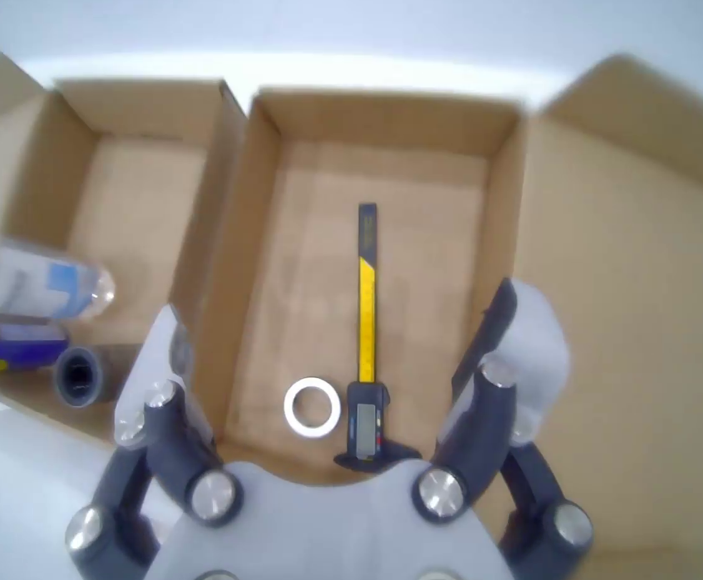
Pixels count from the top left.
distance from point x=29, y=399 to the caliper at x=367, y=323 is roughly 12.3 in
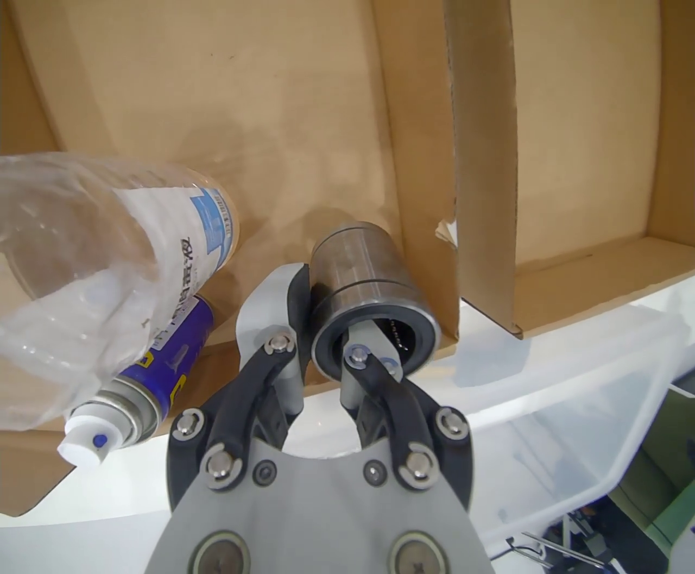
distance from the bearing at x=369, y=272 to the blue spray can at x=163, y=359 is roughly 4.3 in
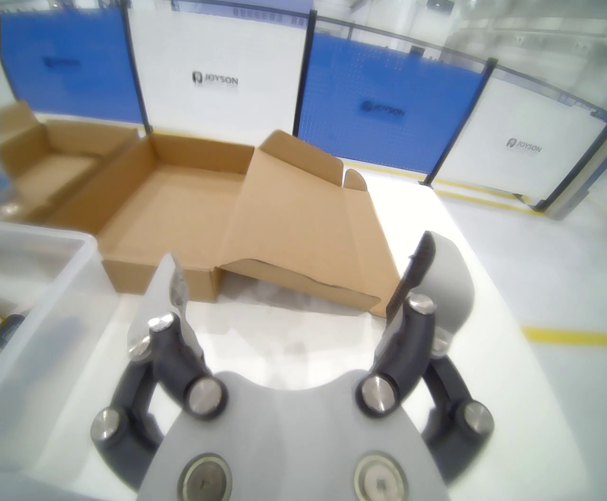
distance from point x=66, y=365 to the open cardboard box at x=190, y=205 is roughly 11.1 in
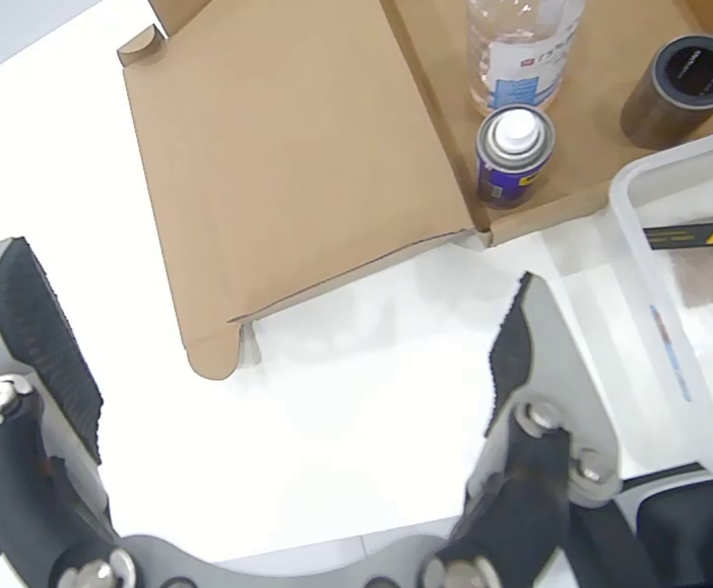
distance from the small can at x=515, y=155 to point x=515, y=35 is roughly 2.6 in
